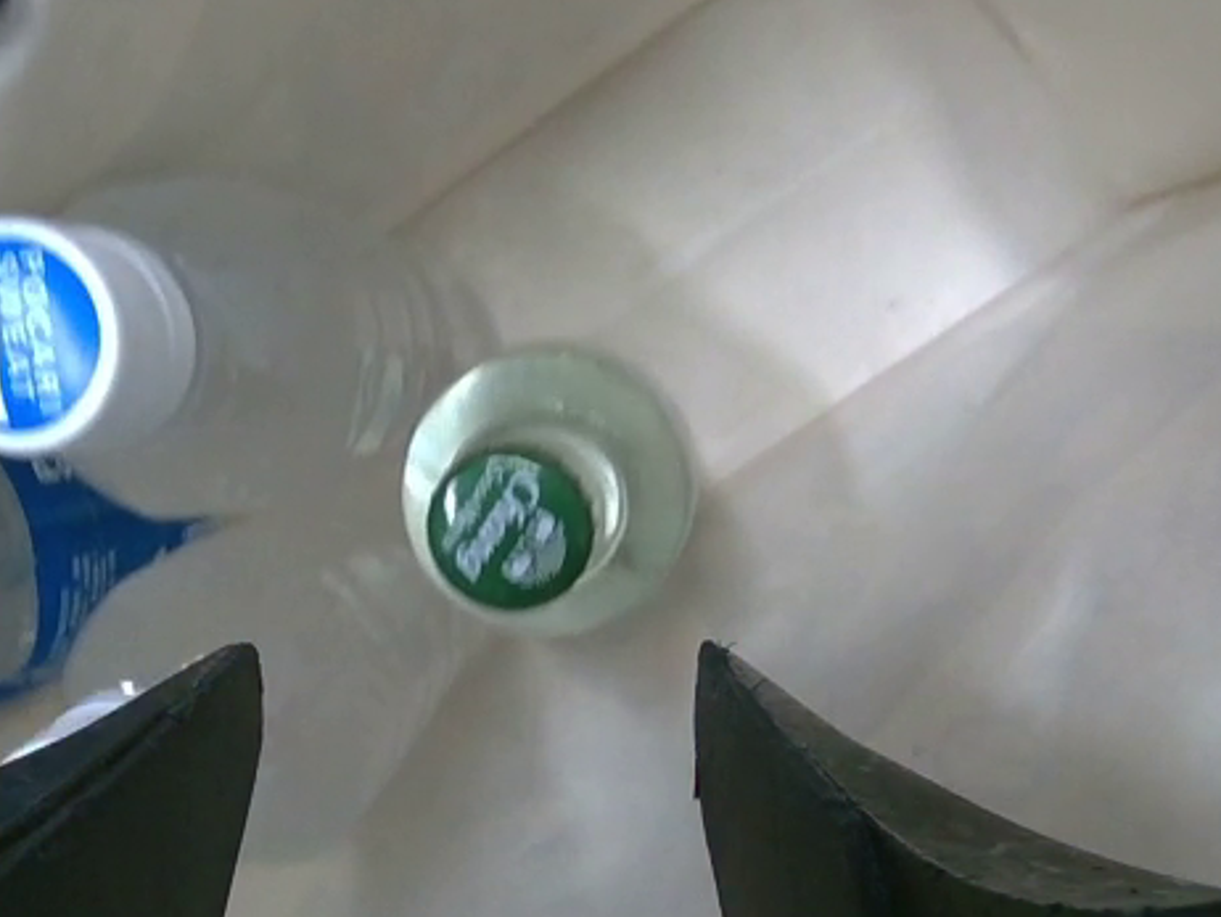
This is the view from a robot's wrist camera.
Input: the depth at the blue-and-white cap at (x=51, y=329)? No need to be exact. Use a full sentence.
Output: From the viewpoint of this photo, the blue-and-white cap at (x=51, y=329) is 13 cm away.
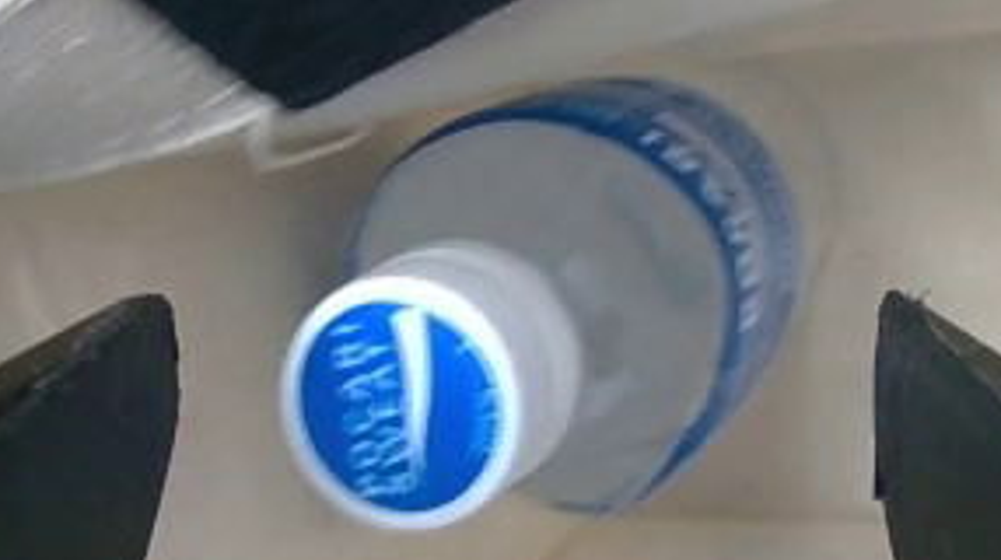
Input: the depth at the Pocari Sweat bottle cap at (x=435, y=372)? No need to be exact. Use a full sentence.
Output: From the viewpoint of this photo, the Pocari Sweat bottle cap at (x=435, y=372) is 15 cm away.
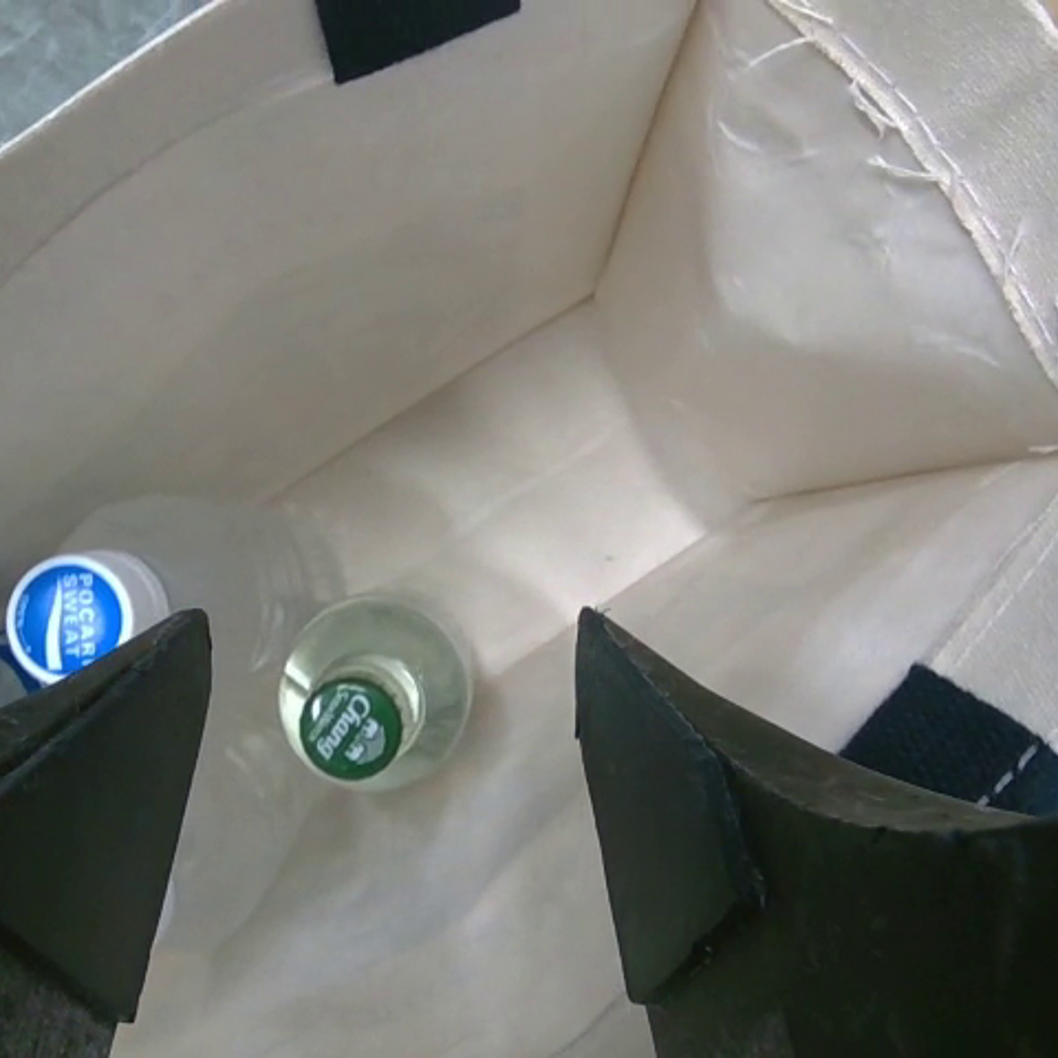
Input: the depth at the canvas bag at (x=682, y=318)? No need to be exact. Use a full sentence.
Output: From the viewpoint of this photo, the canvas bag at (x=682, y=318) is 28 cm away.
